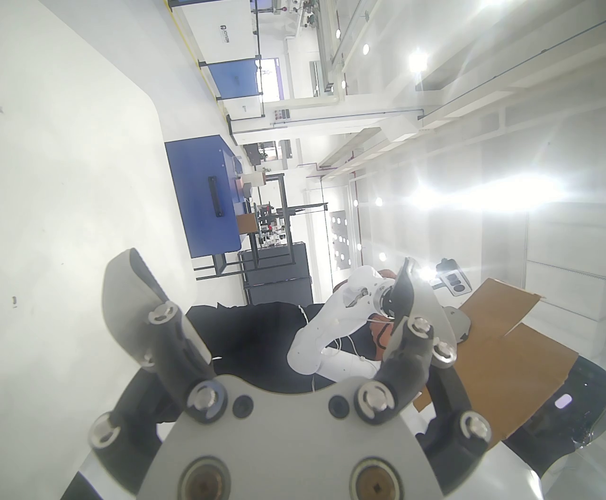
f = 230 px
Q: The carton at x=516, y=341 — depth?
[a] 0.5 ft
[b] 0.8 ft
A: [b] 0.8 ft
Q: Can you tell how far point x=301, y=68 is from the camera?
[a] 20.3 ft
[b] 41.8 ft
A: [a] 20.3 ft
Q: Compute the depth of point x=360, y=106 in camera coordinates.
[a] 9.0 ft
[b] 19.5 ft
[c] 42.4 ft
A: [b] 19.5 ft
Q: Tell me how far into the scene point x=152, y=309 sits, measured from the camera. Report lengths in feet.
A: 0.3 ft
